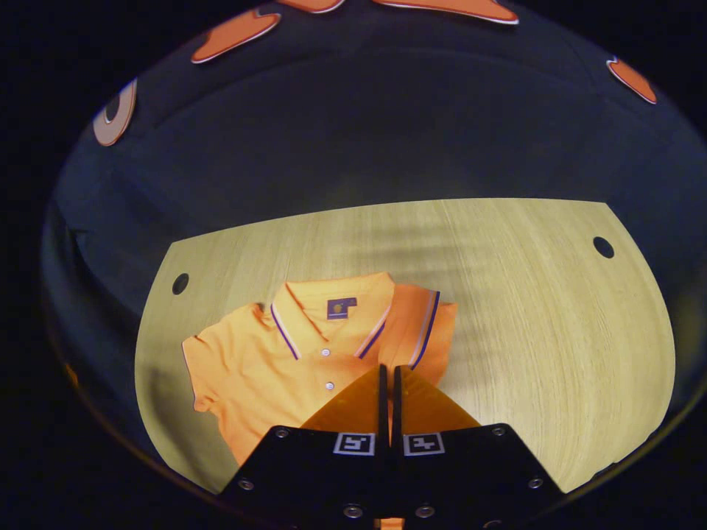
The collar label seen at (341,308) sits 30.0 cm from the camera.
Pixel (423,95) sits 19.3 cm from the camera.
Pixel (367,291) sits 30.6 cm from the camera.
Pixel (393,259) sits 33.5 cm from the camera.
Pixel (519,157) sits 25.8 cm from the camera.
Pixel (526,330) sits 22.6 cm from the camera.
